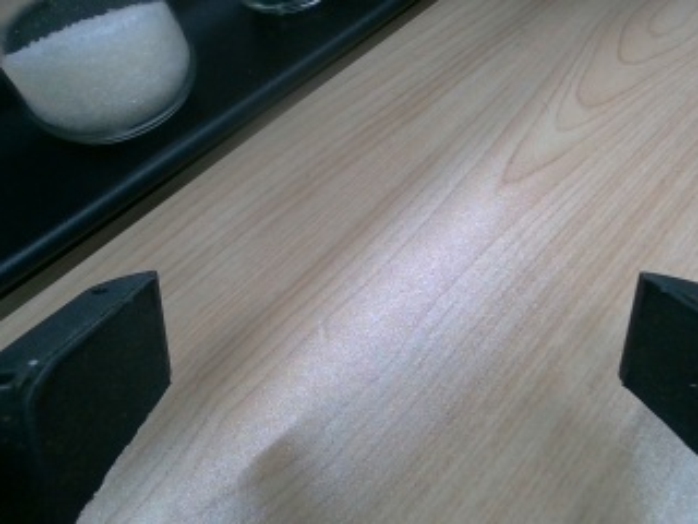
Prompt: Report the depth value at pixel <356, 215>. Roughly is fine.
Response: 0.15 m

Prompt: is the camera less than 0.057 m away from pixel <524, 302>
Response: no

